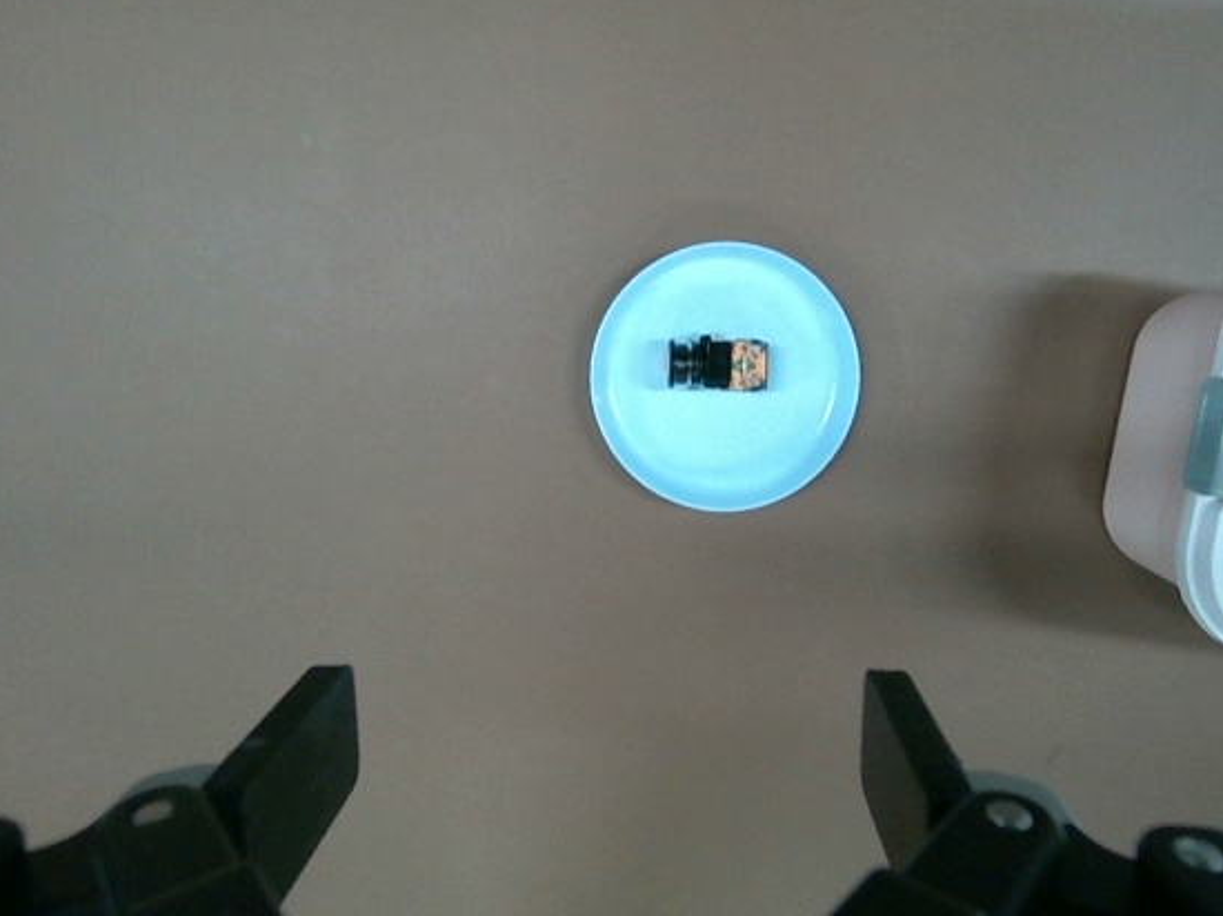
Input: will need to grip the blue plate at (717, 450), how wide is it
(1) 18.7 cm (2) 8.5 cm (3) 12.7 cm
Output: 1
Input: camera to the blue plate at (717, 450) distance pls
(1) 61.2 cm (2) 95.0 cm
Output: 1
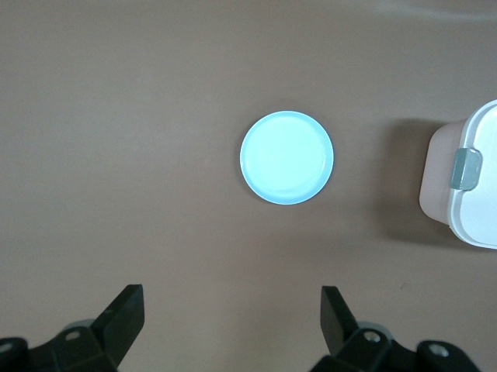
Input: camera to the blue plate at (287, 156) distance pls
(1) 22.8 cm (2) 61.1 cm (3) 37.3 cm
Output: 2
